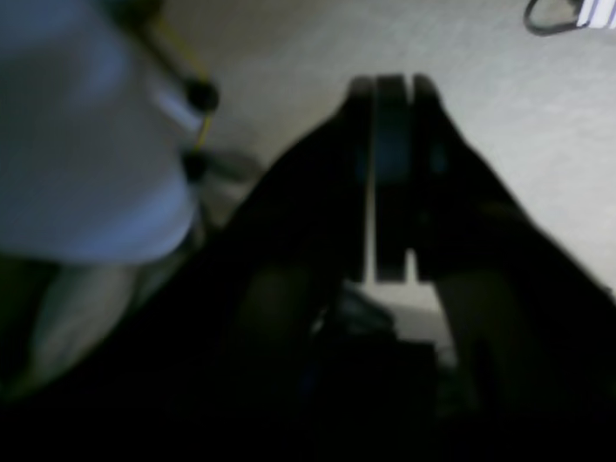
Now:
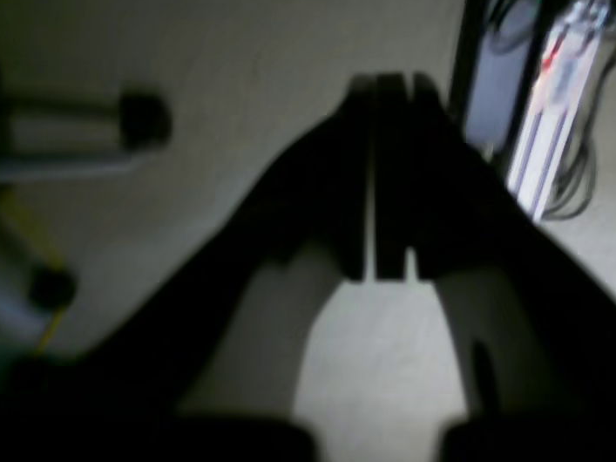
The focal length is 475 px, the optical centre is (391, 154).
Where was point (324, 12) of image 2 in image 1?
out of view
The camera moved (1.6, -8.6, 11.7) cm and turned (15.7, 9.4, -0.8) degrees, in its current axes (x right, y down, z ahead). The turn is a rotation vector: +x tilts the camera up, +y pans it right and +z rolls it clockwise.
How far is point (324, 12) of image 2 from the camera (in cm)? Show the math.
Same point in image 1: out of view, so can't triangulate
Depth by eye: about 55.0 cm
